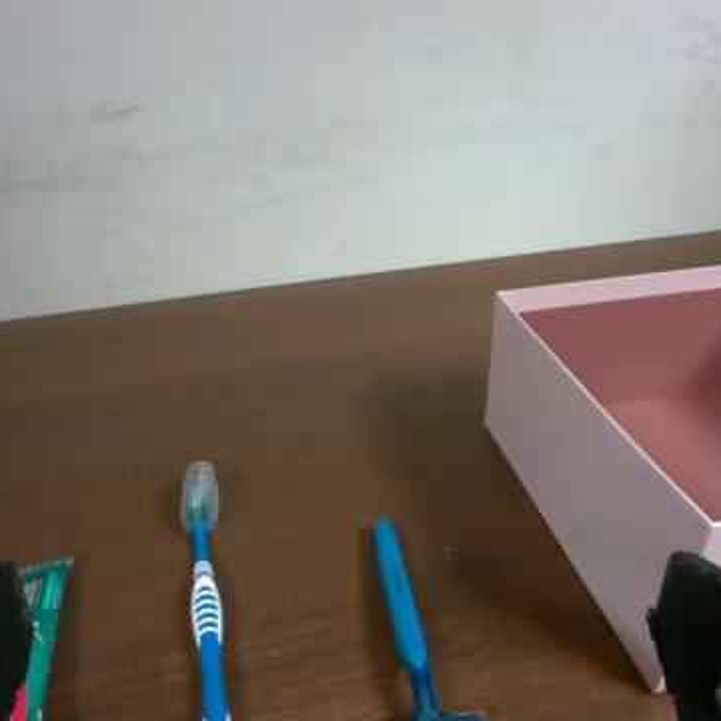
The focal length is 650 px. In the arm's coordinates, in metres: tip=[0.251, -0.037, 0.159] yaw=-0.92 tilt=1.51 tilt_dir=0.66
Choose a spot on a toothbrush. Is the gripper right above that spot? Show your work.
Toothbrush: pixel (201, 481)
Spot straight below the gripper: below the picture
Offset right in the picture ≈ -0.088 m
Offset up in the picture ≈ 0.210 m
Picture right, in the arm's axes = (cos(yaw), sin(yaw)) = (cos(-0.92), sin(-0.92)) = (0.606, -0.796)
Picture up, in the arm's axes = (-sin(yaw), cos(yaw)) = (0.796, 0.606)
Move = offset right · picture right + offset up · picture up = -0.088 · (0.606, -0.796) + 0.210 · (0.796, 0.606) = (0.114, 0.197) m
Target = tip + move = (0.251, -0.037) + (0.114, 0.197) = (0.365, 0.160) m
Length of the move = √(0.114² + 0.197²) = 0.228 m
Lined up (within 0.02 m)? 0.228 ≥ 0.02, so no
